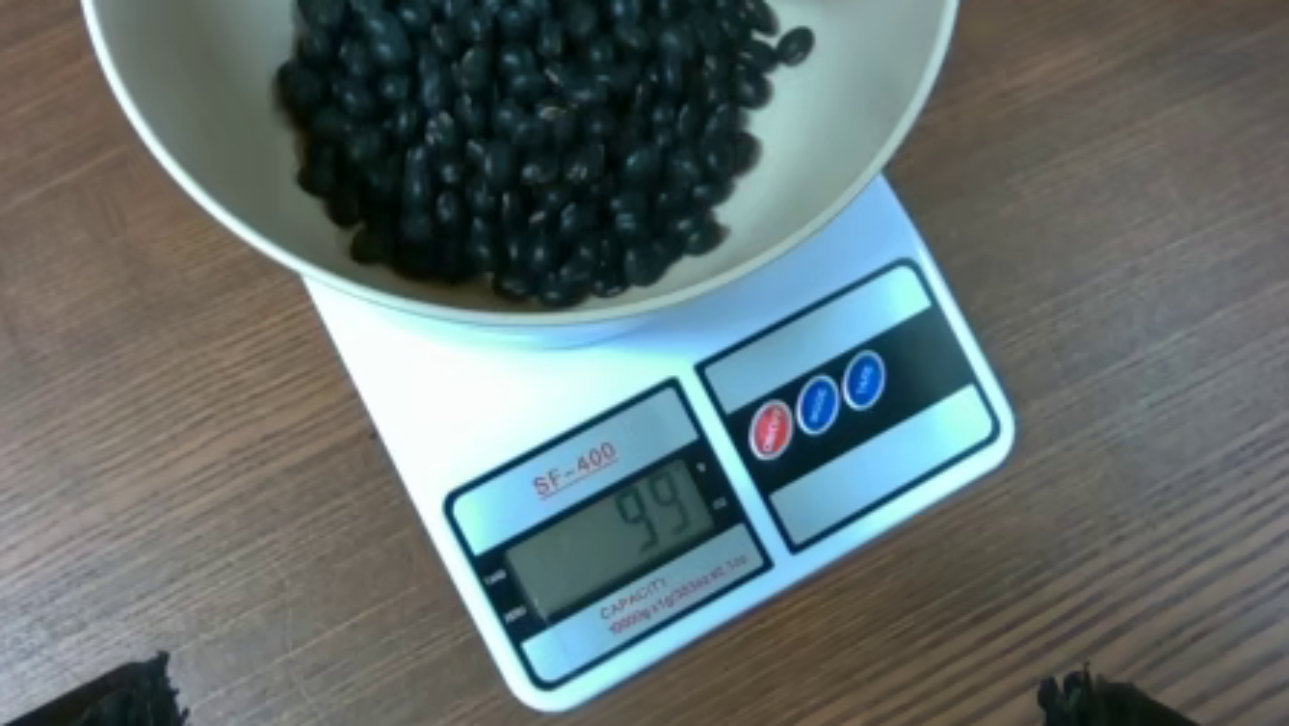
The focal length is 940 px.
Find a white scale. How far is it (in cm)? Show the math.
Pixel: (645, 472)
Opposite edges: (420, 509), (926, 249)
Span in the image = √((926 − 420)² + (509 − 249)²) = 569 px
True span ≈ 15.2 cm
Distance = focal length × true span / span in the image = 940 × 15.2 / 569 = 25.1 cm
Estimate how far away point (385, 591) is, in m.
0.252
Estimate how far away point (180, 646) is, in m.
0.247
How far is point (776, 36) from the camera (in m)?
0.241
